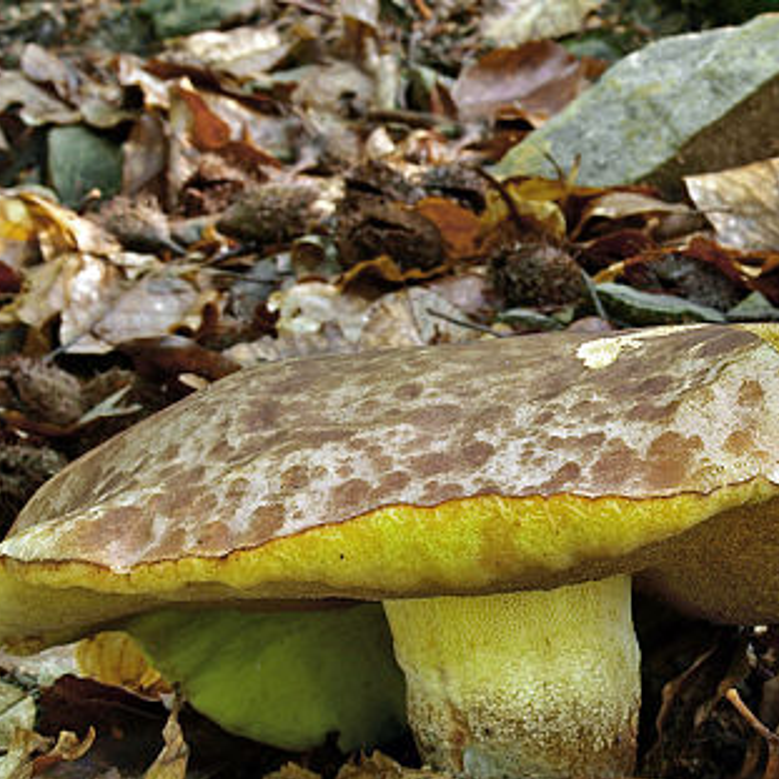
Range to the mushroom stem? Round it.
30 cm

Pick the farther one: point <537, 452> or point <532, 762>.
Point <532, 762>

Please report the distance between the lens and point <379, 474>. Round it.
24 cm

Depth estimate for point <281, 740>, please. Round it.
36 cm

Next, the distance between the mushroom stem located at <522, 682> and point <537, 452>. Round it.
8 cm

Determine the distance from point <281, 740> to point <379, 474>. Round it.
14 cm

